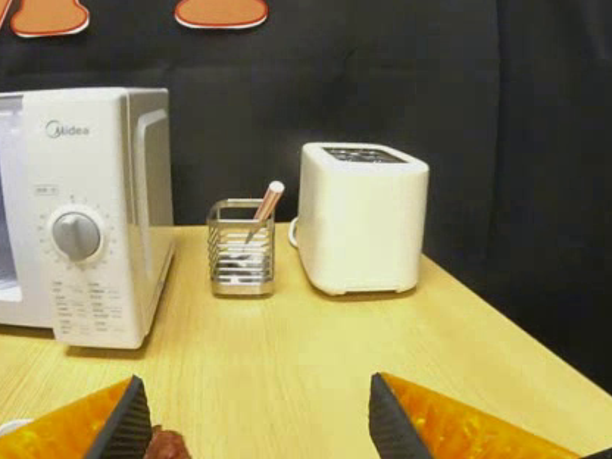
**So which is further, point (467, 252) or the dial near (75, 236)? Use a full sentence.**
Checking point (467, 252) against the dial near (75, 236), the farther from the camera turns out to be point (467, 252).

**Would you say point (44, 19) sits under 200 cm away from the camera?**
Yes

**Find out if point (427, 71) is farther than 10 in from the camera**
Yes

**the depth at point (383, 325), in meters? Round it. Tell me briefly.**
Point (383, 325) appears at a camera distance of 0.45 m.

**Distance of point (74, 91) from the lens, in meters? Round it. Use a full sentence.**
From where the picture was taken, point (74, 91) is about 0.30 m away.

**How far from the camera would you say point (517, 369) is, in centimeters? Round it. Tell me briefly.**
Point (517, 369) lies at roughly 35 cm from the camera.

